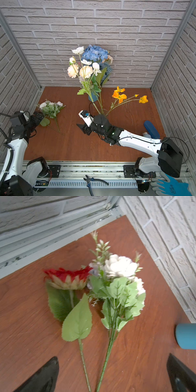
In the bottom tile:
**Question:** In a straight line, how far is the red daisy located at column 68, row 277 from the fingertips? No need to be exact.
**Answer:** 15 cm

